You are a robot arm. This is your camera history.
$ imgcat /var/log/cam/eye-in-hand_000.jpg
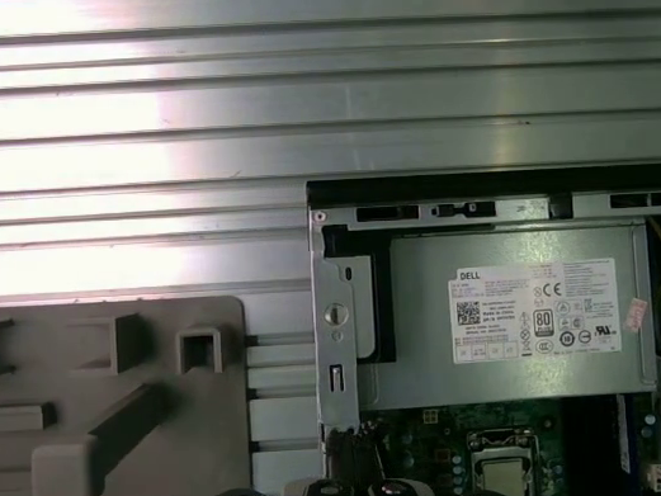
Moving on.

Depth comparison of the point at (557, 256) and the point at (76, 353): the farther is the point at (76, 353).
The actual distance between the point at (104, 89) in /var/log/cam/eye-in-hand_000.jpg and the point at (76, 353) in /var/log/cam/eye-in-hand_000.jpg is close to 20.1 cm.
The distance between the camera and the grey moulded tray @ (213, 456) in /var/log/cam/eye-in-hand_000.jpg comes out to 36.5 cm.
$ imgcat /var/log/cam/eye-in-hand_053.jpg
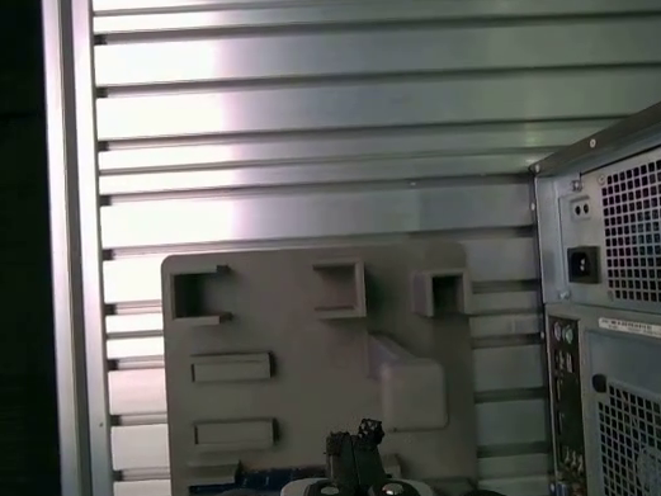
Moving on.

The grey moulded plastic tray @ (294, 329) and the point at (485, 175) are 17.9 cm apart.
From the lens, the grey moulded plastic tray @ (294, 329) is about 35.4 cm away.
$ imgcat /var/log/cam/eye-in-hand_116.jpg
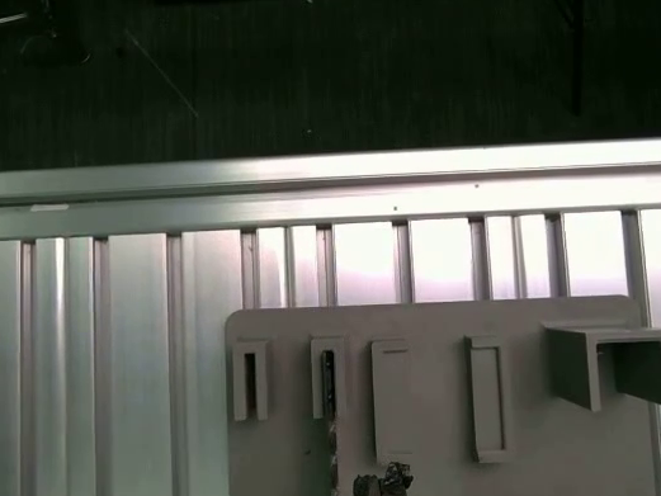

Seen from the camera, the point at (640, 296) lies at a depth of 25.8 cm.
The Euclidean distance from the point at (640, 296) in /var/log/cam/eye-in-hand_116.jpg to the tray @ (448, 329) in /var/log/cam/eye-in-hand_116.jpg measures 10.2 cm.
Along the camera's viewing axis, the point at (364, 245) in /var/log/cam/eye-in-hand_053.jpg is 36.4 cm out.
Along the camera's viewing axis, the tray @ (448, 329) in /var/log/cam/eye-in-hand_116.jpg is 25.0 cm out.
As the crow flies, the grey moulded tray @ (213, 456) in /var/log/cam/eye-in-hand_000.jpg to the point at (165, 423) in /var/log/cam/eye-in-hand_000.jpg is 4.3 cm.
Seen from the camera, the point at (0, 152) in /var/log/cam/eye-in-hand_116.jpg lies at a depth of 105.6 cm.
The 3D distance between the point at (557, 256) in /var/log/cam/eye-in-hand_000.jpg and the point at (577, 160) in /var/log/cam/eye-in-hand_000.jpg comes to 20.2 cm.
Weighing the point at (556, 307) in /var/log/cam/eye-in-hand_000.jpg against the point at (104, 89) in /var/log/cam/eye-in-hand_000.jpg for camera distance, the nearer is the point at (556, 307) in /var/log/cam/eye-in-hand_000.jpg.
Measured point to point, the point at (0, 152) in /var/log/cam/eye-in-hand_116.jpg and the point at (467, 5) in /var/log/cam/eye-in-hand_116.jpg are 104.6 cm apart.
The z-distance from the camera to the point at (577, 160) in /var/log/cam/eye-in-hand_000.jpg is 39.4 cm.
